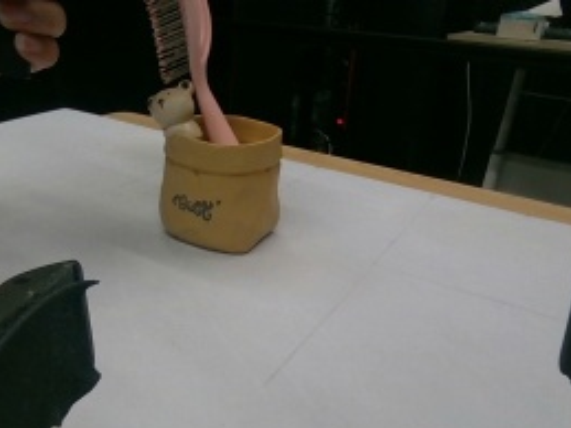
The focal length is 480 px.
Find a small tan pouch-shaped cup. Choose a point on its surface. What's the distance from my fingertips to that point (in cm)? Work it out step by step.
Where the fingertips would meet: pixel (323, 301), depth ≈ 11.2 cm
Small tan pouch-shaped cup: pixel (219, 201), depth ≈ 30.5 cm
Forward = object depth - fingertip depth = 30.5 - 11.2 = 19.3 cm
Right of the fingertips ≈ -5.0 cm
Down from the fingertips ≈ -4.9 cm
Total distance = √(forward² + right² + down²) = √(19.3² + (-5.0)² + (-4.9)²) = 20.5 cm
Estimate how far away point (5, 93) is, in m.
1.178
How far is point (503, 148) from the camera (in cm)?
157.8
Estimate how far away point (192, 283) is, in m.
0.292
